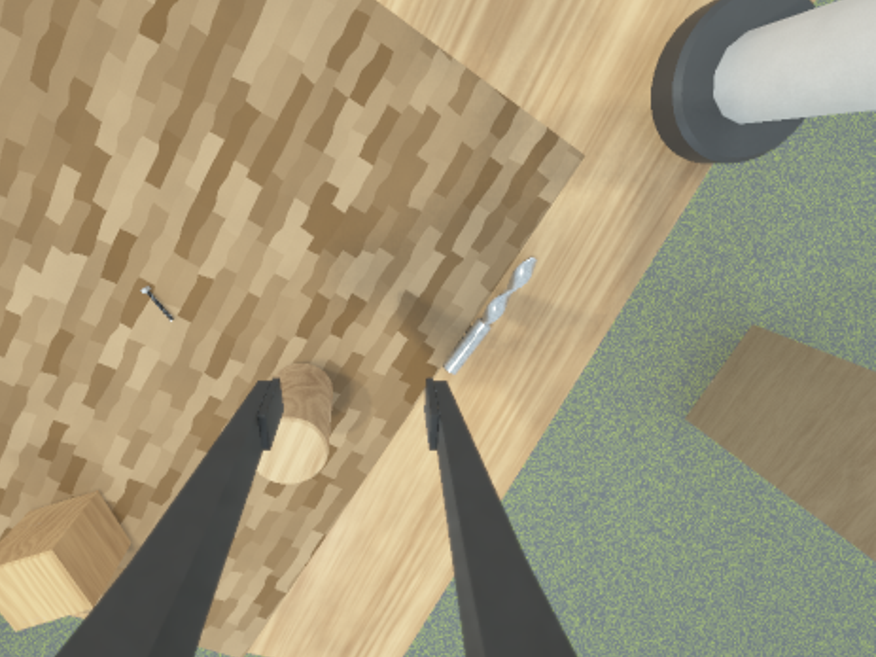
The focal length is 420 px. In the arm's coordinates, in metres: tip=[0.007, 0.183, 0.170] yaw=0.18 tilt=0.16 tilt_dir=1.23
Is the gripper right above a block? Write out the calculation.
Block: at (53, 561)
Spot straight below the gripper: (352, 283)
Gap right in the image ≈ -0.176 m
Gap up in the image ≈ -0.150 m
Image right, in the arm's axes = (cos(yaw), sin(yaw)) = (cos(0.18), sin(0.18)) = (0.984, 0.179)
Image up, in the arm's axes = (-sin(yaw), cos(yaw)) = (-0.179, 0.984)
Move = gap right × image right + gap up × image up = -0.176 × (0.984, 0.179) + (-0.150) × (-0.179, 0.984) = (-0.146, -0.179) m
Target = tip + move = (0.007, 0.183) + (-0.146, -0.179) = (-0.139, 0.004) m
Length of the move = √((-0.146)² + (-0.179)²) = 0.231 m
Lined up (within 0.02 m)? 0.231 ≥ 0.02, so no
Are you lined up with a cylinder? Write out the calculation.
Cylinder: at (299, 426)
Spot straight below the gripper: (352, 283)
Gap right in the image ≈ -0.028 m
Gap up in the image ≈ -0.057 m
Image right, in the arm's axes = (cos(yaw), sin(yaw)) = (cos(0.18), sin(0.18)) = (0.984, 0.179)
Image up, in the arm's axes = (-sin(yaw), cos(yaw)) = (-0.179, 0.984)
Move = gap right × image right + gap up × image up = -0.028 × (0.984, 0.179) + (-0.057) × (-0.179, 0.984) = (-0.017, -0.061) m
Target = tip + move = (0.007, 0.183) + (-0.017, -0.061) = (-0.010, 0.122) m
Length of the move = √((-0.017)² + (-0.061)²) = 0.063 m
Lined up (within 0.02 m)? 0.063 ≥ 0.02, so no
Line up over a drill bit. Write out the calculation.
Drill bit: at (489, 317)
Spot straight below the gripper: (352, 283)
Gap right in the image ≈ 0.087 m
Gap up in the image ≈ -0.021 m
Image right, in the arm's axes = (cos(yaw), sin(yaw)) = (cos(0.18), sin(0.18)) = (0.984, 0.179)
Image up, in the arm's axes = (-sin(yaw), cos(yaw)) = (-0.179, 0.984)
Move = gap right × image right + gap up × image up = 0.087 × (0.984, 0.179) + (-0.021) × (-0.179, 0.984) = (0.089, -0.005) m
Target = tip + move = (0.007, 0.183) + (0.089, -0.005) = (0.096, 0.178) m
Length of the move = √(0.089² + (-0.005)²) = 0.089 m
Lined up before the move (within 0.02 m)? 0.089 ≥ 0.02, so no
